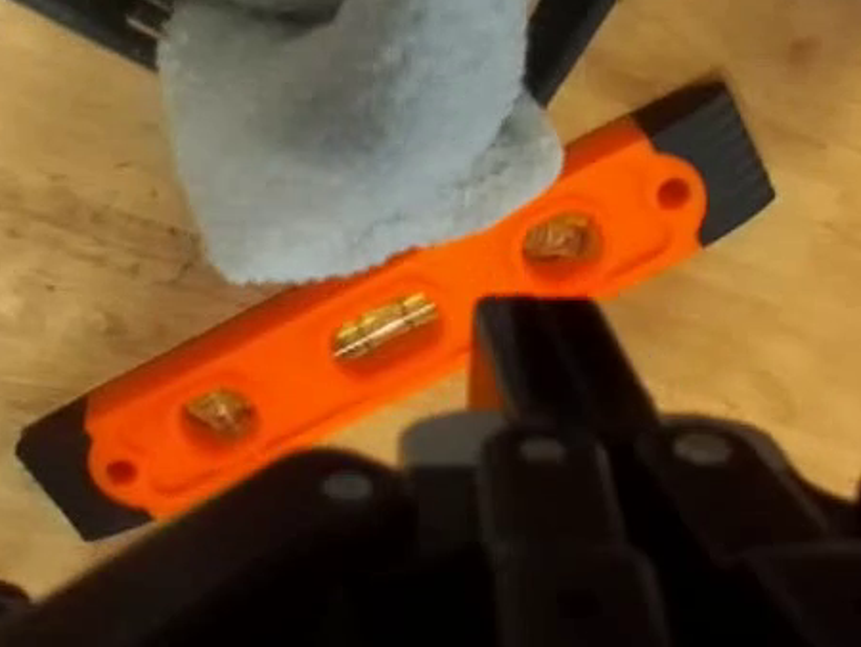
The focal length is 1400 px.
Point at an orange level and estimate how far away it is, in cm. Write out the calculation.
Location: (345, 345)
Endpoints: (46, 491), (748, 140)
Size in pixels = √((748 − 46)² + (491 − 140)²) = 785 px
Physical size ≈ 22.7 cm
Distance = focal length × physical size ÷ size in pixels = 1400 × 22.7 ÷ 785 = 40.5 cm
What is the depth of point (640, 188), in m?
0.38
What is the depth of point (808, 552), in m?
0.10
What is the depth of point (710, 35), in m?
0.38
